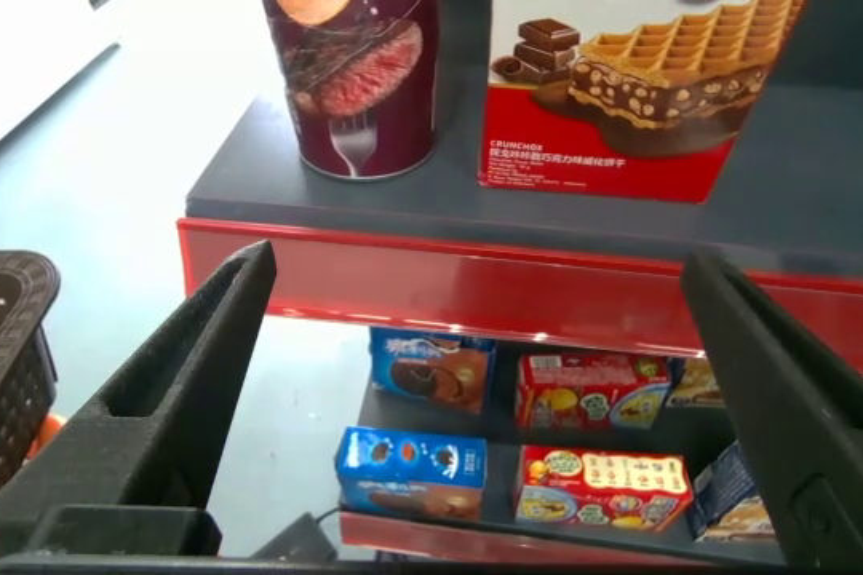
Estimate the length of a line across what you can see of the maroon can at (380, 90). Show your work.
Actual size ≈ 6.0 cm
Opposite edges: (288, 90), (433, 90)
Apparent size = 433 - 288 = 145 px
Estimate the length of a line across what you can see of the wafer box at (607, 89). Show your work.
Actual size ≈ 9.5 cm
Opposite edges: (490, 81), (754, 101)
Apparent size = √((754 - 490)² + (101 - 81)²) = 265 px
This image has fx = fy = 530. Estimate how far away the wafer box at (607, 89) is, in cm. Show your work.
Distance = focal length · actual size / apparent size = 530 · 9.5 / 265 = 19.0 cm
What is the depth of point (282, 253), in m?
0.222
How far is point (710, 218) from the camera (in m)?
0.217
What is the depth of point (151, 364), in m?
0.087
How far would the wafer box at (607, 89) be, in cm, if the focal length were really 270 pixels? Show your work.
Distance = focal length · actual size / apparent size = 270 · 9.5 / 265 = 9.7 cm
